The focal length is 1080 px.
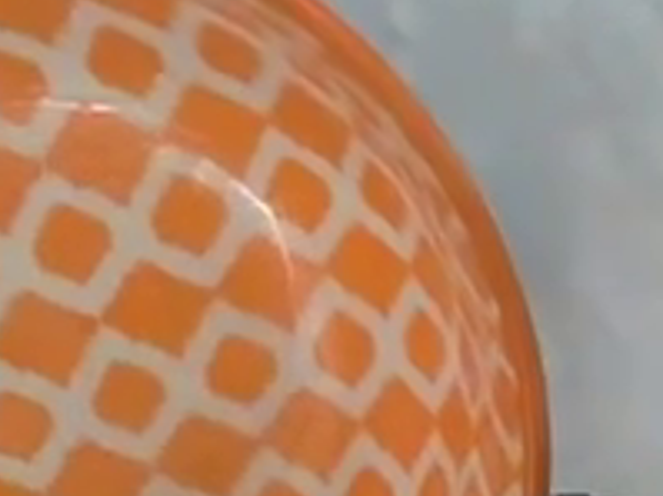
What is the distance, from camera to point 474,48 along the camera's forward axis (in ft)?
0.52

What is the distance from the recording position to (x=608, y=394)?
17.1 centimetres

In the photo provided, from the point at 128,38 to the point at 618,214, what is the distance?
0.246ft

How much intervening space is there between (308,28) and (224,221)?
33 mm

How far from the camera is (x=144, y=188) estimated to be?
0.510ft

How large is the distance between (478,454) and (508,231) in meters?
0.04

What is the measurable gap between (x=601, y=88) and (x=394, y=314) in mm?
46

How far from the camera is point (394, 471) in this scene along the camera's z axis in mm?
155

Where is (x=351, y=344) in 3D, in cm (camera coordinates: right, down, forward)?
(0.3, 1.4, 15.6)

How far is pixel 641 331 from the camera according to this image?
0.17m

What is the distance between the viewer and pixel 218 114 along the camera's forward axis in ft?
0.49

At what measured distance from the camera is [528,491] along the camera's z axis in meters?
0.13

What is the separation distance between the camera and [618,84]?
160mm

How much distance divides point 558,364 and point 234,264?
0.175 feet

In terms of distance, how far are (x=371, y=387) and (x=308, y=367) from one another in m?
0.01

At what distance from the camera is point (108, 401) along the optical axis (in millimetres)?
165

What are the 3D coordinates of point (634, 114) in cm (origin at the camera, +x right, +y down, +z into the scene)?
(4.6, -2.0, 16.0)

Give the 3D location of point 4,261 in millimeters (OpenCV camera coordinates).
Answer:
(-44, 2, 159)
